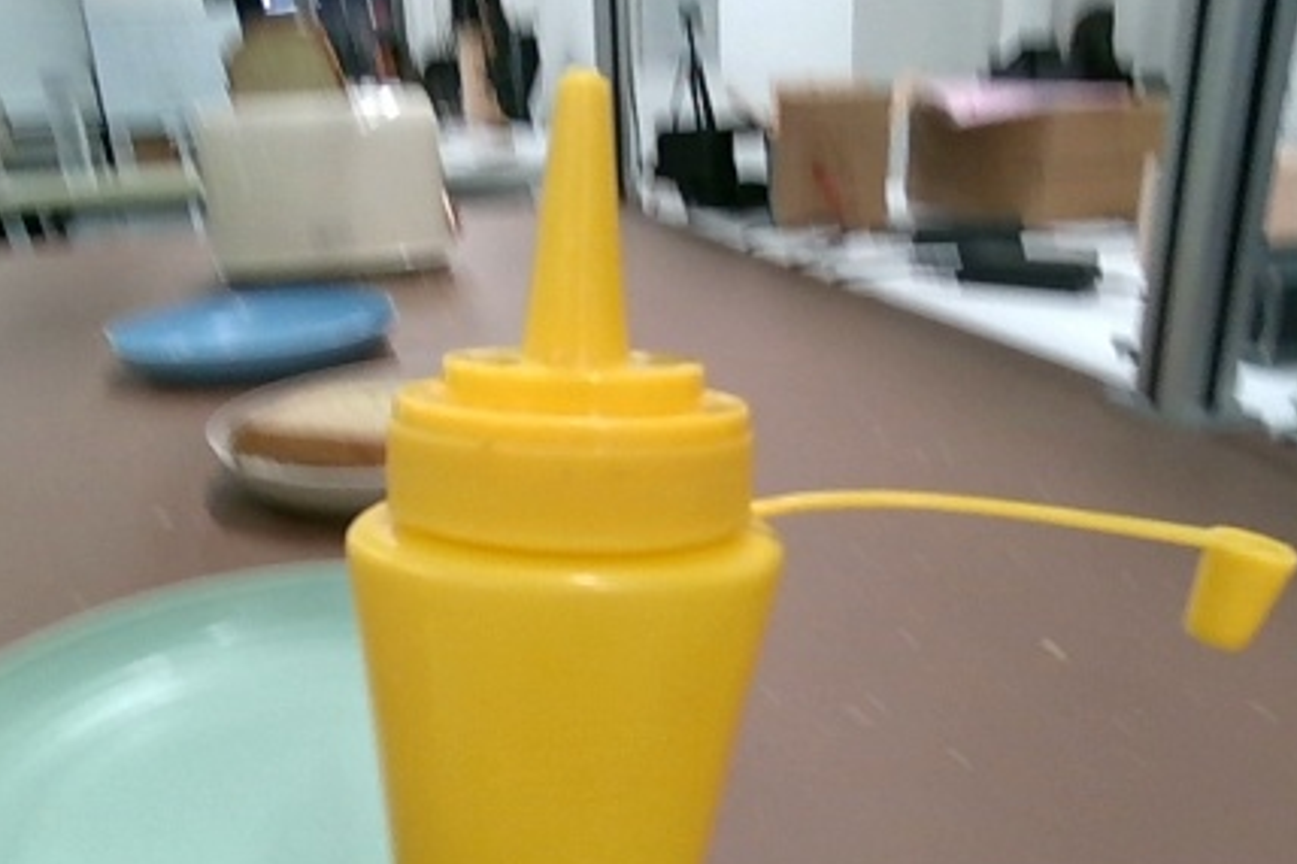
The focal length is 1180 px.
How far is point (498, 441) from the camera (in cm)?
10.0
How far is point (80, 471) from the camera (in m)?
0.603
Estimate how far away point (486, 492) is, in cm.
10.0
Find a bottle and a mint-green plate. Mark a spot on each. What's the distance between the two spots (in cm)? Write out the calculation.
Bottle: pixel (568, 565), depth ≈ 10.0 cm
Mint-green plate: pixel (122, 820), depth ≈ 30.6 cm
Difference across the image ≈ 14.3 cm
Depth difference = 30.6 − 10.0 = 20.6 cm
Distance = √(difference across the image² + depth difference²) = √(14.3² + 20.6²) = 25.1 cm
